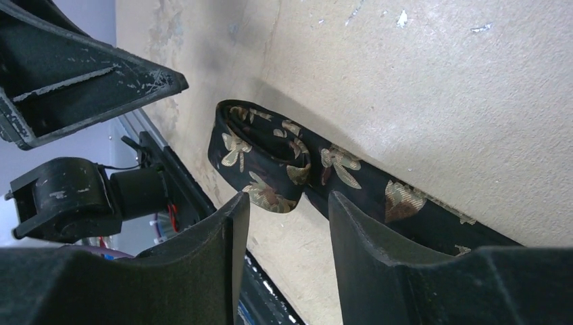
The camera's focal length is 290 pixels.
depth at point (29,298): 3.1 cm
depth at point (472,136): 13.0 cm
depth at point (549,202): 11.4 cm
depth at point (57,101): 15.6 cm
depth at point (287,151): 18.8 cm
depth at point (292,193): 17.2 cm
